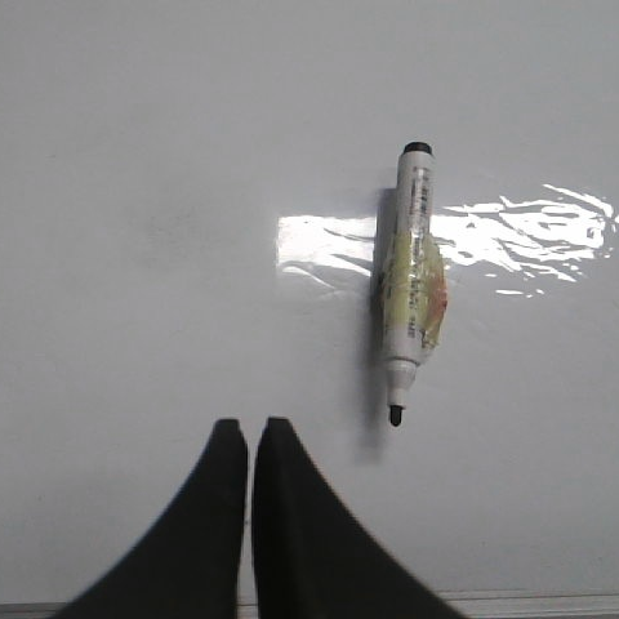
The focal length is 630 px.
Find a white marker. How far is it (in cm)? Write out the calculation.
Location: (408, 299)
Endpoints: (384, 282), (431, 284)
Apparent size = √((431 - 384)² + (284 - 282)²) = 47 px
True size ≈ 2.0 cm
Depth = focal length × true size / apparent size = 630 × 2.0 / 47 = 26.8 cm
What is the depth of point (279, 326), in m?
0.280
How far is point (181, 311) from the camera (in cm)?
28.1
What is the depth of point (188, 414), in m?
0.264
